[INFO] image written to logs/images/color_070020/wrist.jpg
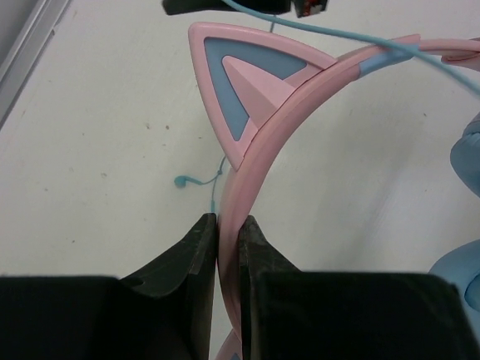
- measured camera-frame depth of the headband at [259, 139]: 123 mm
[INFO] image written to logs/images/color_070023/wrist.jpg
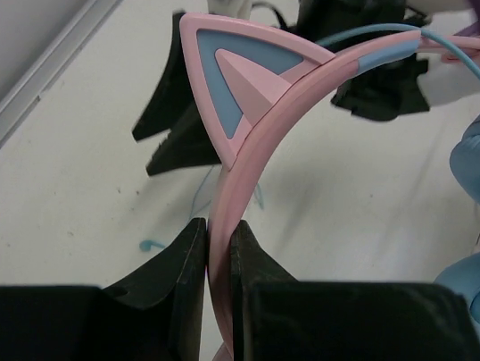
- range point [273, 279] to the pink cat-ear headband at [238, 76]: 70 mm
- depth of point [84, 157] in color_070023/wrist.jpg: 510 mm
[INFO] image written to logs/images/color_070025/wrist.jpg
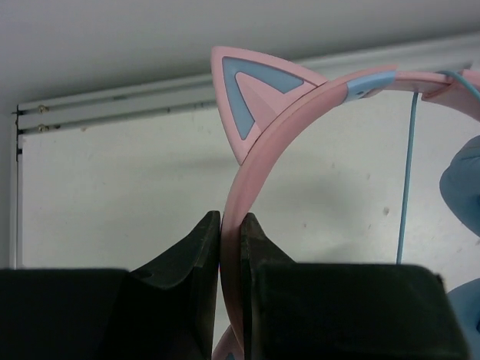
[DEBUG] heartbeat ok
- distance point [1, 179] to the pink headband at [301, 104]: 482 mm
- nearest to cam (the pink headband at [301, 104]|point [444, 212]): the pink headband at [301, 104]
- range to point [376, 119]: 378 mm
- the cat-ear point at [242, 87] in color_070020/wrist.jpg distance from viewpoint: 120 mm
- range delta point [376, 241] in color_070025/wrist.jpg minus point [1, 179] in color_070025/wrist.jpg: -83 mm
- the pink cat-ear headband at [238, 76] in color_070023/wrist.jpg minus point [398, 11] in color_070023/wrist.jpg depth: -129 mm
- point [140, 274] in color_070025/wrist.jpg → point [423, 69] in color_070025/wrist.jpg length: 456 mm
